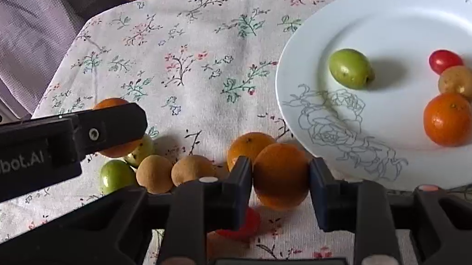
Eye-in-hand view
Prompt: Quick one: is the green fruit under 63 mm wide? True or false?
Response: True.

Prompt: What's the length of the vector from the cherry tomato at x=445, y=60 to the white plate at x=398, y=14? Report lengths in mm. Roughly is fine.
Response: 81

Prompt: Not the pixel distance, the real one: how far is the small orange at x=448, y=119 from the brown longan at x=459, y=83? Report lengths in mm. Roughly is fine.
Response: 31

